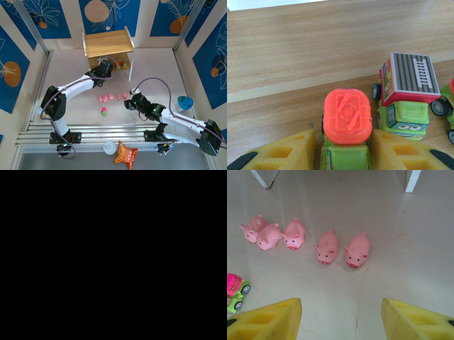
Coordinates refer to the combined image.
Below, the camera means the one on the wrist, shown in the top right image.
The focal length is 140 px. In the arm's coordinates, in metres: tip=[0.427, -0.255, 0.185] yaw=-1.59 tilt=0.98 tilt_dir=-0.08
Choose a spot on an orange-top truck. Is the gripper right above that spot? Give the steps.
Orange-top truck: at (346, 120)
Going straight down, the gripper lands at: (342, 136)
Offset right in the picture ≈ -0.001 m
Offset up in the picture ≈ 0.002 m
Picture right, in the arm's axes = (cos(yaw), sin(yaw)) = (cos(-1.59), sin(-1.59)) = (-0.019, -1.000)
Picture up, in the arm's axes = (-sin(yaw), cos(yaw)) = (1.000, -0.019)
Move = offset right * picture right + offset up * picture up = -0.001 * (-0.019, -1.000) + 0.002 * (1.000, -0.019) = (0.002, 0.001) m
Goal = tip + move = (0.427, -0.255) + (0.002, 0.001) = (0.429, -0.254) m
Distance to move = sqrt(0.002^2 + 0.001^2) = 0.002 m
Lined up (within 0.02 m)? 0.002 < 0.02, so yes
